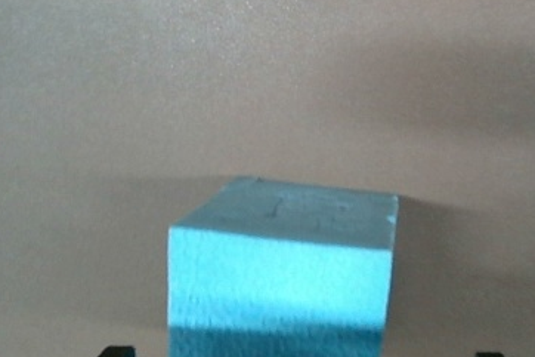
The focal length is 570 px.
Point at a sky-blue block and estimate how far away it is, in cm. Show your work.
Pixel: (280, 265)
Opposite edges: (169, 298), (384, 324)
Span in pixels = √((384 - 169)² + (324 - 298)²) = 217 px
Actual span ≈ 5.7 cm
Depth = focal length · actual span / span in pixels = 570 · 5.7 / 217 = 15.0 cm
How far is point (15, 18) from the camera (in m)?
0.20
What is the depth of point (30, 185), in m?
0.21
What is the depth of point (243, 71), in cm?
20.0
